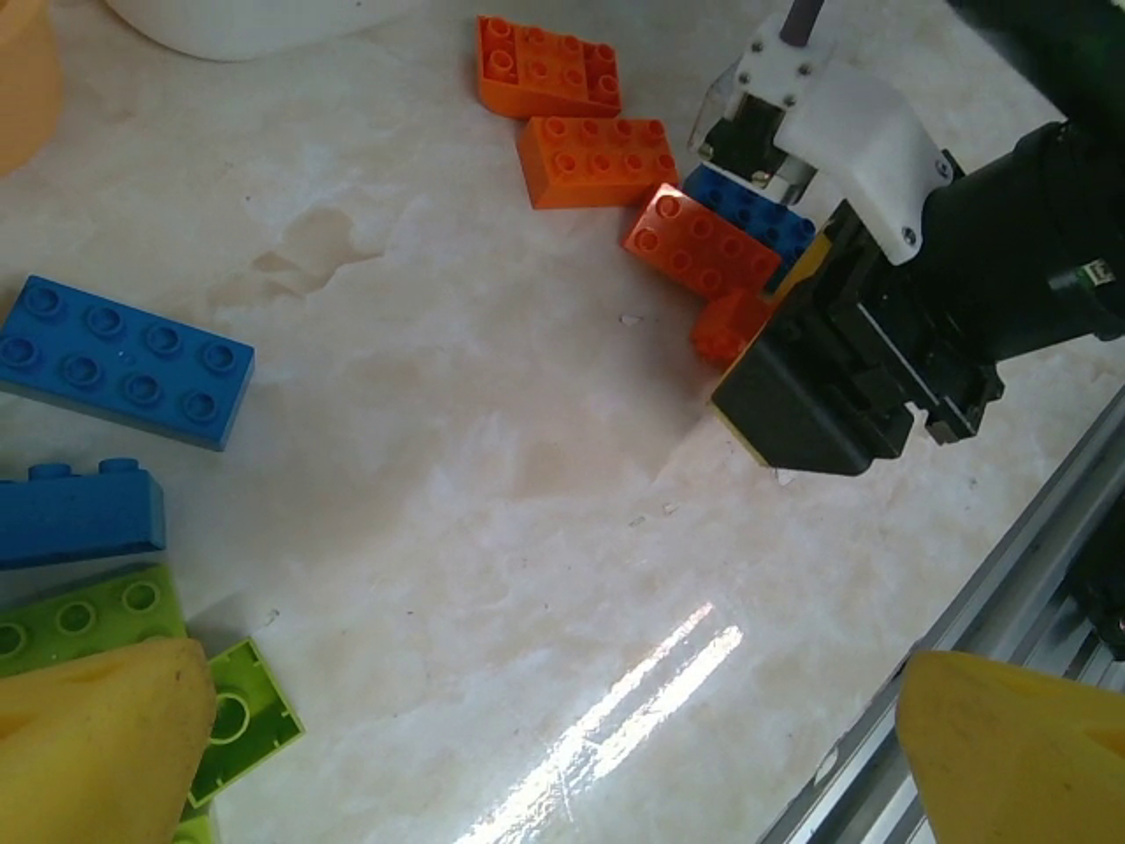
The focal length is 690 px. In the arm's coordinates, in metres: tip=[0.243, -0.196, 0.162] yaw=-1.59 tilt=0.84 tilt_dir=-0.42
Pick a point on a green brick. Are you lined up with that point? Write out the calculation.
Green brick: at (255, 721)
Where the gripper would land if it went straight down: (374, 656)
Error right in the image ≈ -0.034 m
Error up in the image ≈ -0.018 m
Image right, in the arm's axes = (cos(yaw), sin(yaw)) = (cos(-1.59), sin(-1.59)) = (-0.019, -1.000)
Image up, in the arm's axes = (-sin(yaw), cos(yaw)) = (1.000, -0.019)
Move = error right · image right + error up · image up = -0.034 · (-0.019, -1.000) + (-0.018) · (1.000, -0.019) = (-0.017, 0.034) m
Target = tip + move = (0.243, -0.196) + (-0.017, 0.034) = (0.226, -0.162) m
Distance to move = √((-0.017)² + 0.034²) = 0.038 m
Lined up (within 0.02 m)? 0.038 ≥ 0.02, so no
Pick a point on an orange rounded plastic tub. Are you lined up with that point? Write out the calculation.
Orange rounded plastic tub: at (29, 51)
Where the gripper would land if it went straight down: (374, 656)
Error right in the image ≈ -0.110 m
Error up in the image ≈ 0.151 m
Image right, in the arm's axes = (cos(yaw), sin(yaw)) = (cos(-1.59), sin(-1.59)) = (-0.019, -1.000)
Image up, in the arm's axes = (-sin(yaw), cos(yaw)) = (1.000, -0.019)
Move = error right · image right + error up · image up = -0.110 · (-0.019, -1.000) + 0.151 · (1.000, -0.019) = (0.153, 0.107) m
Target = tip + move = (0.243, -0.196) + (0.153, 0.107) = (0.396, -0.089) m
Distance to move = √(0.153² + 0.107²) = 0.187 m
Lined up (within 0.02 m)? 0.187 ≥ 0.02, so no
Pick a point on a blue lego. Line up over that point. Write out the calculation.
Blue lego: at (767, 220)
Where the gripper would land if it went straight down: (374, 656)
Error right in the image ≈ 0.156 m
Error up in the image ≈ 0.188 m
Image right, in the arm's axes = (cos(yaw), sin(yaw)) = (cos(-1.59), sin(-1.59)) = (-0.019, -1.000)
Image up, in the arm's axes = (-sin(yaw), cos(yaw)) = (1.000, -0.019)
Move = error right · image right + error up · image up = 0.156 · (-0.019, -1.000) + 0.188 · (1.000, -0.019) = (0.185, -0.160) m
Target = tip + move = (0.243, -0.196) + (0.185, -0.160) = (0.428, -0.356) m
Distance to move = √(0.185² + (-0.160)²) = 0.245 m
Lined up before the move (within 0.02 m)? 0.245 ≥ 0.02, so no
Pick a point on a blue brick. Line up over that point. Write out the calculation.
Blue brick: at (83, 352)
Where the gripper would land if it went straight down: (374, 656)
Error right in the image ≈ -0.092 m
Error up in the image ≈ 0.081 m
Image right, in the arm's axes = (cos(yaw), sin(yaw)) = (cos(-1.59), sin(-1.59)) = (-0.019, -1.000)
Image up, in the arm's axes = (-sin(yaw), cos(yaw)) = (1.000, -0.019)
Move = error right · image right + error up · image up = -0.092 · (-0.019, -1.000) + 0.081 · (1.000, -0.019) = (0.083, 0.090) m
Target = tip + move = (0.243, -0.196) + (0.083, 0.090) = (0.326, -0.106) m
Distance to move = √(0.083² + 0.090²) = 0.122 m
Lined up before the move (within 0.02 m)? 0.122 ≥ 0.02, so no
